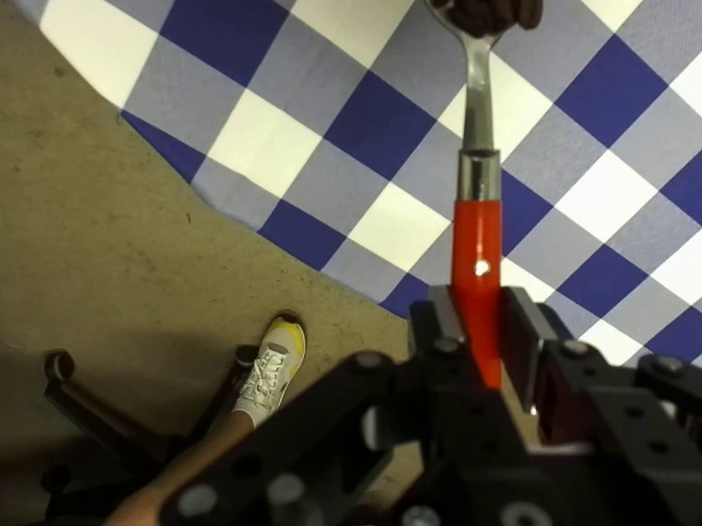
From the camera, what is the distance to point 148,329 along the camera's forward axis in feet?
4.173

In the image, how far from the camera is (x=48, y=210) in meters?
1.104

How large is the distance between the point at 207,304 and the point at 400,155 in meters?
1.032

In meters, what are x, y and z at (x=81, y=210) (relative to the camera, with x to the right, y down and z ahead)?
(-0.539, -0.105, 1.105)

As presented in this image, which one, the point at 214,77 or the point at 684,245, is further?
the point at 684,245

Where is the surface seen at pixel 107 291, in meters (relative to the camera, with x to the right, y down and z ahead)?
(-0.536, 0.064, 1.211)

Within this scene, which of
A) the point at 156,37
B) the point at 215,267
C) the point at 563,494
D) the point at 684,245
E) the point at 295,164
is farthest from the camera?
the point at 215,267

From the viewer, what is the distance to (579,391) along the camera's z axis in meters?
0.102

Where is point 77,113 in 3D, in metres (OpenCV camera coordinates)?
(-0.494, -0.272, 1.001)

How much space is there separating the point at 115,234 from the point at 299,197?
95.9 cm

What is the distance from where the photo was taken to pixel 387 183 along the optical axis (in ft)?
0.952

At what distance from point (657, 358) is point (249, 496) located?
94 millimetres

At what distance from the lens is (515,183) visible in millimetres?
292

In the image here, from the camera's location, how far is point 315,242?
12.18 inches

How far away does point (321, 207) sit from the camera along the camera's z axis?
0.297 metres

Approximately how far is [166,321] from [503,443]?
1.260m

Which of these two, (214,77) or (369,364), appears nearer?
(369,364)

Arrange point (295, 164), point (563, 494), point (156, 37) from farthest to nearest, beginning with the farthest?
point (295, 164) → point (156, 37) → point (563, 494)

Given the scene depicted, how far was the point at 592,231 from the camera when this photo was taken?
0.312m

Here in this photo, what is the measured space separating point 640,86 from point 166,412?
1.400 metres

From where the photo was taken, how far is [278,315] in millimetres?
1266

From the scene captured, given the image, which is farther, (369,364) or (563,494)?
(369,364)

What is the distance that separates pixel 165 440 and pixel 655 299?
4.669 feet
